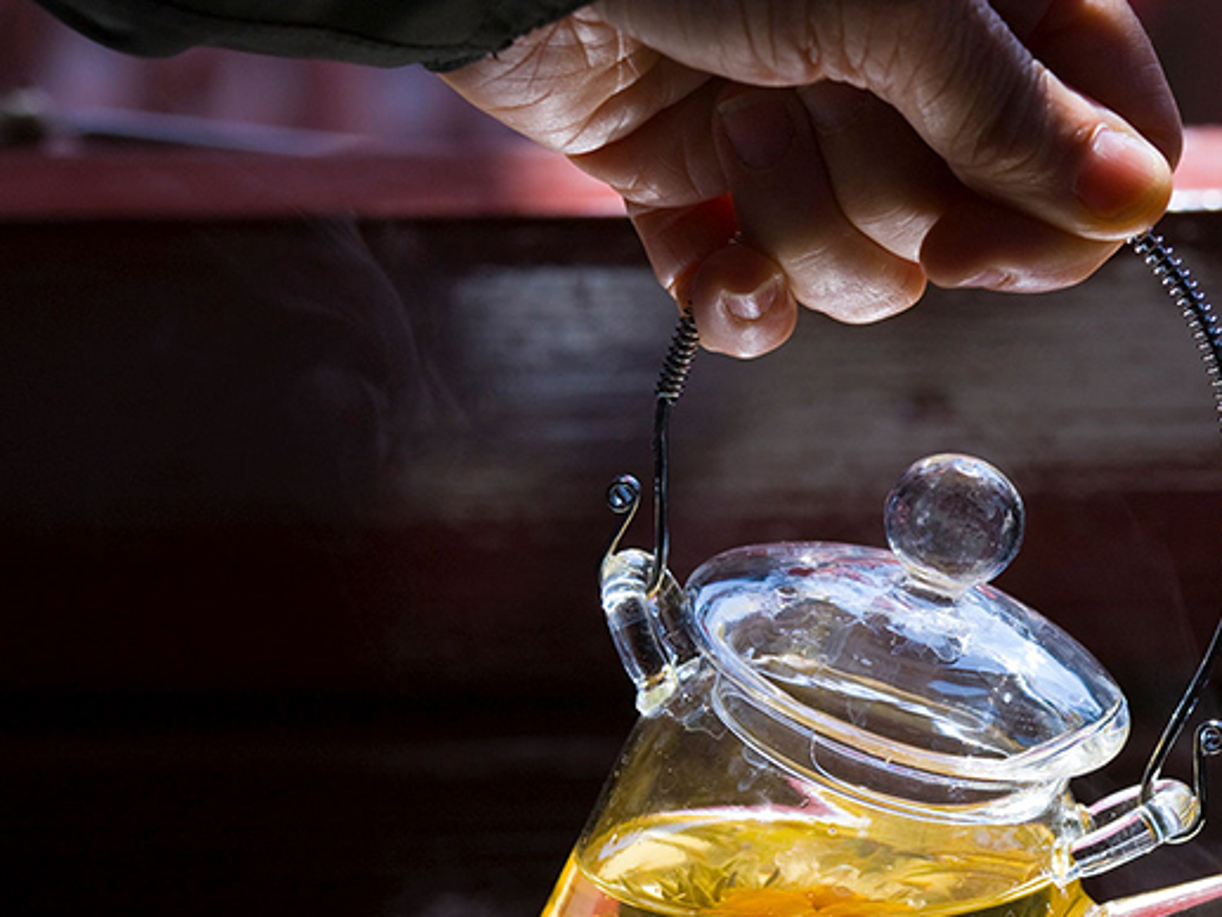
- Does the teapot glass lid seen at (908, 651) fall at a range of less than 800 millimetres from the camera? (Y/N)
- Y
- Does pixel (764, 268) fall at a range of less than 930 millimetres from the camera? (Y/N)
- Y
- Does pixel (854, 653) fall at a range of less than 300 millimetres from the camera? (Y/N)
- N
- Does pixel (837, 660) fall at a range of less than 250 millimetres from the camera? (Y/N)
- N
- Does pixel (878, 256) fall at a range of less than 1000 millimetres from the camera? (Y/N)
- Y
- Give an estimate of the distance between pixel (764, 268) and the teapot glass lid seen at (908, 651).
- 7.8 centimetres
